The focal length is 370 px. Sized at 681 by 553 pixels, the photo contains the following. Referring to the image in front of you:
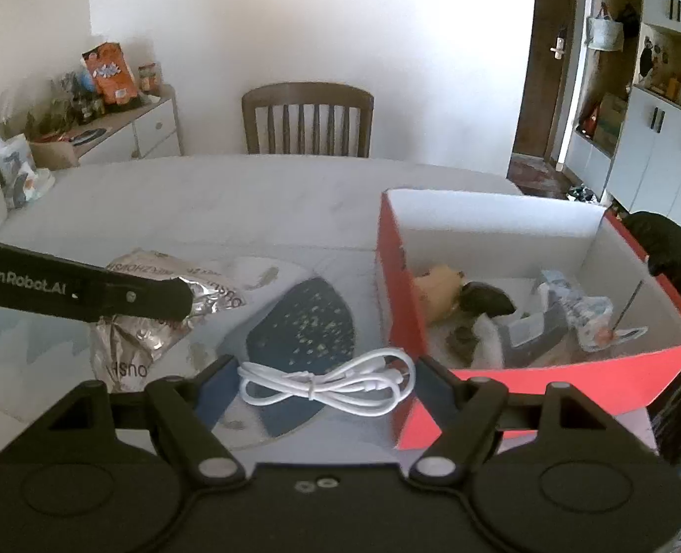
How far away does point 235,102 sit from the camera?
1.195 meters

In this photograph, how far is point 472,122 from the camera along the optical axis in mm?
1206

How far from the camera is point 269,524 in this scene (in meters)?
0.043

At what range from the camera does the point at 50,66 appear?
2.578 feet

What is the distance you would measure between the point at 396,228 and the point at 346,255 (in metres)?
0.156

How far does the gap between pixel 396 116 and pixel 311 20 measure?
456 mm

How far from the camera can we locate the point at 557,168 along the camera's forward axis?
264.6 centimetres

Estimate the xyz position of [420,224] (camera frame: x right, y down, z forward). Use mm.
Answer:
(81, -52, 365)

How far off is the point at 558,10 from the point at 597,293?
2.985 m

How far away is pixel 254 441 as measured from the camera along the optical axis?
259mm

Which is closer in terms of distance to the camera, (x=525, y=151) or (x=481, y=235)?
(x=481, y=235)

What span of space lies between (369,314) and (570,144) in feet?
9.975

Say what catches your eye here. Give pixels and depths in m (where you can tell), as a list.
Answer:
- tape dispenser [535, 328]: 0.236 m
- round blue-and-white mat [297, 328]: 0.351 m
- coiled white cable [327, 383]
- open orange box [559, 378]
- wooden chair [307, 121]: 1.230 m

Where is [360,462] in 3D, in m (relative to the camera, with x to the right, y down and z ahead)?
(0.016, 0.139, 0.251)

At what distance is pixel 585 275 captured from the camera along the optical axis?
394 millimetres

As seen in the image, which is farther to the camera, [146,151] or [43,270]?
[146,151]

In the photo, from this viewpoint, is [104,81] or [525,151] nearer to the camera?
[104,81]

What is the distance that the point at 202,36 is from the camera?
1024 millimetres
